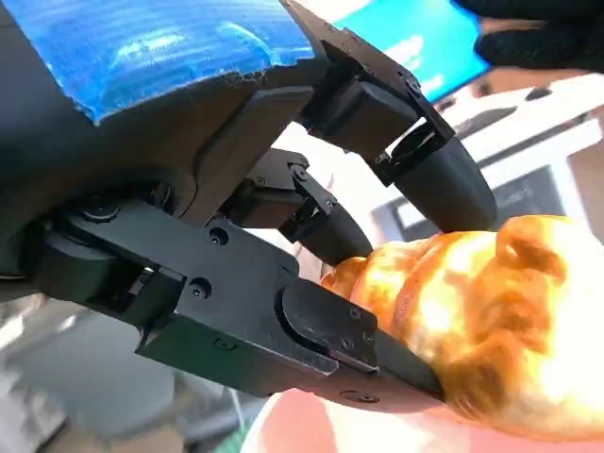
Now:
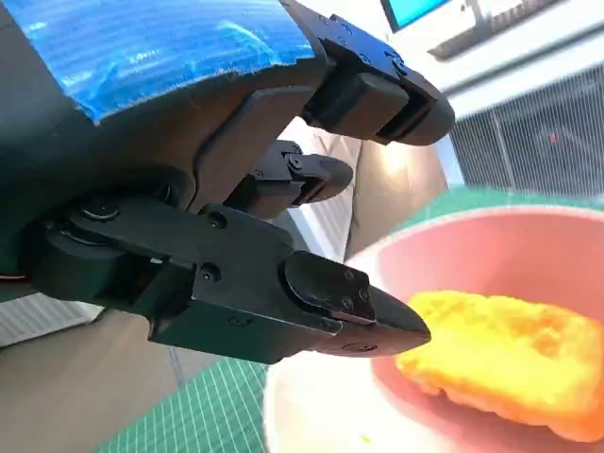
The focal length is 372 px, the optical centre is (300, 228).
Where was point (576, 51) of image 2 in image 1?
[497, 170]
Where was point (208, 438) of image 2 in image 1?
out of view
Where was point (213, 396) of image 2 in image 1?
out of view
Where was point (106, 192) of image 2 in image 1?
on the gripper
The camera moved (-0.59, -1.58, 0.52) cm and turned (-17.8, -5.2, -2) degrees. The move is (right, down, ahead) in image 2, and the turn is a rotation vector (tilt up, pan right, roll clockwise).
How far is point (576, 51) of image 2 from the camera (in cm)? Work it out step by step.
Match in image 1: (497, 170)
Lens distortion: small
Without the rotation = (497, 170) rotated by (17.8, 5.2, 2) degrees = (572, 43)
Parallax in y = 43 − 51 = -8 px, too small to triangulate
Estimated depth ≈ 71.8 cm
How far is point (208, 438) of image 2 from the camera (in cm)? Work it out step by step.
Match in image 1: out of view, so can't triangulate
Estimated depth ≈ 30.6 cm
